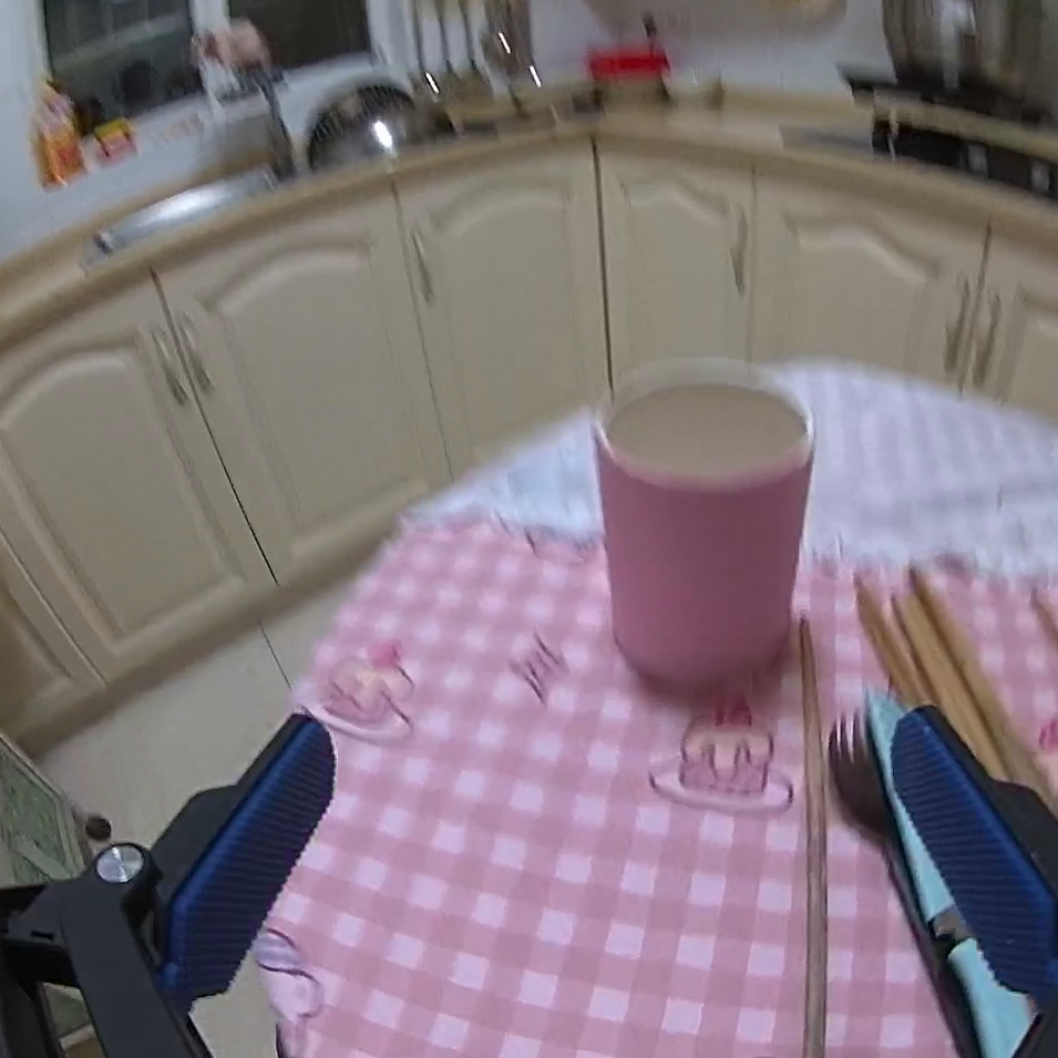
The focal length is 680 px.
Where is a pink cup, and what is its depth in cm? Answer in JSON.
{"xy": [705, 451], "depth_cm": 27.3}
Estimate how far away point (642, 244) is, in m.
1.259
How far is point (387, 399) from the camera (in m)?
1.221
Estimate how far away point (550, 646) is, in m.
0.307
